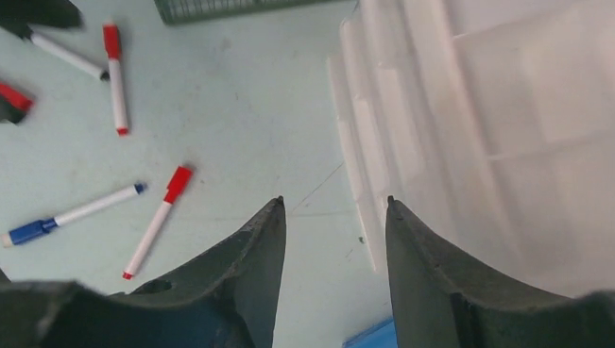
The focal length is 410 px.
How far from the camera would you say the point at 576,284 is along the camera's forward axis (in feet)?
0.514

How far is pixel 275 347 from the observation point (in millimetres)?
371

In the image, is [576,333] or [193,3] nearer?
[576,333]

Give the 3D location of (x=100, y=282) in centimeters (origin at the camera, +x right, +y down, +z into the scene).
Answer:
(-17.4, 9.2, 36.2)

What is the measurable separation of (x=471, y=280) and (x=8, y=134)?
1.371 ft

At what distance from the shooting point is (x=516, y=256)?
0.549ft

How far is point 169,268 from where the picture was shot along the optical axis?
0.371 metres

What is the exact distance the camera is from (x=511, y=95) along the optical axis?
17.9 cm

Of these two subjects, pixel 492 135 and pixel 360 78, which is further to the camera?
pixel 360 78

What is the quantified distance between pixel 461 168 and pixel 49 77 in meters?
0.374

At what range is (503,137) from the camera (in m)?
0.177

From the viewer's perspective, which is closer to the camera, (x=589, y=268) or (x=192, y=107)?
(x=589, y=268)

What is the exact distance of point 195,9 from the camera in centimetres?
41.2

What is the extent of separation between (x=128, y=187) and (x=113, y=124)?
61 mm

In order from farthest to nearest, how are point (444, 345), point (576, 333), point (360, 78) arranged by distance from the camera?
point (360, 78), point (444, 345), point (576, 333)

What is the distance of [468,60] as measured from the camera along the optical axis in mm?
187

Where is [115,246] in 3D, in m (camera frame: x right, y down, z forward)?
(-0.165, 0.063, 0.368)

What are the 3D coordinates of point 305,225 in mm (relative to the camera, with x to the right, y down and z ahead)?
(-1, 49, 393)

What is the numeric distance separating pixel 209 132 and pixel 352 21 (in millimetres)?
169

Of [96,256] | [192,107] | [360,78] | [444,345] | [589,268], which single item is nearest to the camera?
[444,345]

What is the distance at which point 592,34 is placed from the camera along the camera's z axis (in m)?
0.176

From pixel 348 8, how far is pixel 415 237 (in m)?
0.390

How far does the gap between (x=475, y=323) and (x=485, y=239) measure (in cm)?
13.9
